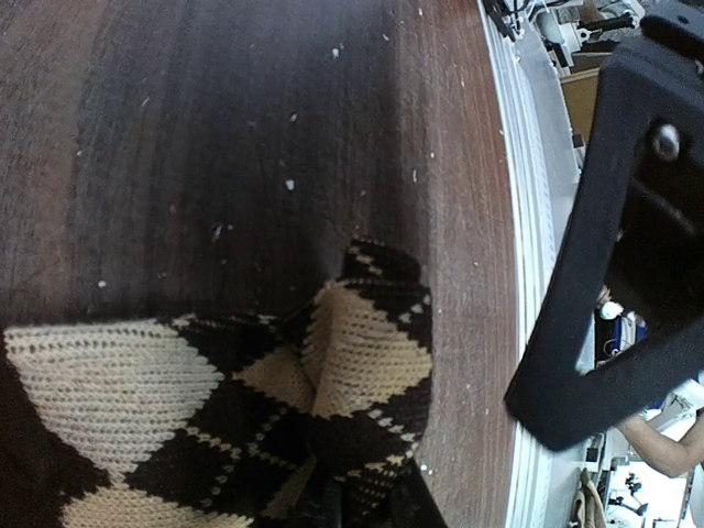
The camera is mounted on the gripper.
> Straight-line distance, the spot at (325,384) to the spot at (422,185)? Measure in centimeters.
Roughly 11.1 cm in a straight line.
> Please tell me the depth of the spot at (426,219) as seen from the camera. Measure in centimeters.
15.7 cm or so.
> the camera and the spot at (422,185) less than 8 cm apart?
No
